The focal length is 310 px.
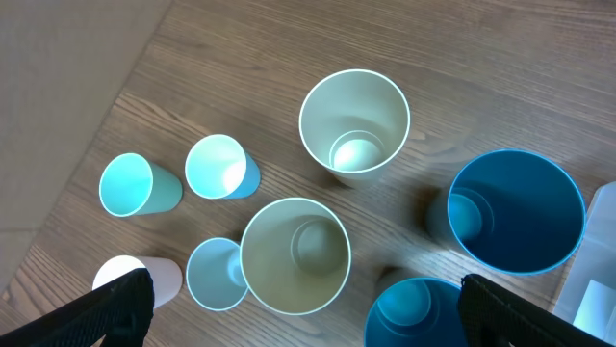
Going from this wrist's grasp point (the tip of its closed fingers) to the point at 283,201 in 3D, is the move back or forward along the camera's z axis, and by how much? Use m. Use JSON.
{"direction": "forward", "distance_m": 0.164}

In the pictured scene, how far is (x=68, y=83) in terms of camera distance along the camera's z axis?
17.33 inches

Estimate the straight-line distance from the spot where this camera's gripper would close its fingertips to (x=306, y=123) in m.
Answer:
0.200

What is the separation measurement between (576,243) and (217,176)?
37.6cm

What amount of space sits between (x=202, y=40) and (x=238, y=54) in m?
0.070

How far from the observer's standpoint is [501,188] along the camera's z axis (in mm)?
291

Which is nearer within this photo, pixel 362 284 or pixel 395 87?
pixel 395 87

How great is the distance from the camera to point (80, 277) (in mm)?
465

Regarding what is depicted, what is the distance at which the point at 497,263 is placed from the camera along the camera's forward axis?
252 mm

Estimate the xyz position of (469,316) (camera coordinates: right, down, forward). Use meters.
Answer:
(0.046, 0.041, 0.090)

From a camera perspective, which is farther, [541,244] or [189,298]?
[189,298]

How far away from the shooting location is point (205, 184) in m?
0.395

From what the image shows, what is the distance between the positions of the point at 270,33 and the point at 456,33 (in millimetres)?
268

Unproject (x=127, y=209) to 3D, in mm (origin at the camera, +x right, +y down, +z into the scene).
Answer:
(-233, 45, 398)

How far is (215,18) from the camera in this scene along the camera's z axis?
1.656 feet

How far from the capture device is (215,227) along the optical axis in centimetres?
43.9

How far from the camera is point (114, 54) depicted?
1.566ft

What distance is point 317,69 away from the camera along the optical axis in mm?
455

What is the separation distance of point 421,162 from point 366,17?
0.228 m

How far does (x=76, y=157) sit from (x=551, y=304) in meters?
0.688

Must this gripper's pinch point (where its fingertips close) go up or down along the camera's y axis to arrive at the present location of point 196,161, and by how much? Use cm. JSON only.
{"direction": "up", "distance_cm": 5.0}

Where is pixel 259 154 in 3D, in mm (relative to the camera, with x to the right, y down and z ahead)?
(-72, -29, 447)

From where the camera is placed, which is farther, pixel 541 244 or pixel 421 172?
pixel 421 172

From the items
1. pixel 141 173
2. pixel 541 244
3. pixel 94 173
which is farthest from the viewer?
pixel 94 173

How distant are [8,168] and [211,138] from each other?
307 millimetres

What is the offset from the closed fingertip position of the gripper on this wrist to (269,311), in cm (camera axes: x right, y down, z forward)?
(-5.2, 14.4, 30.9)

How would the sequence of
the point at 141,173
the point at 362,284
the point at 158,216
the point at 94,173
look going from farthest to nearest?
the point at 94,173 > the point at 158,216 > the point at 141,173 > the point at 362,284
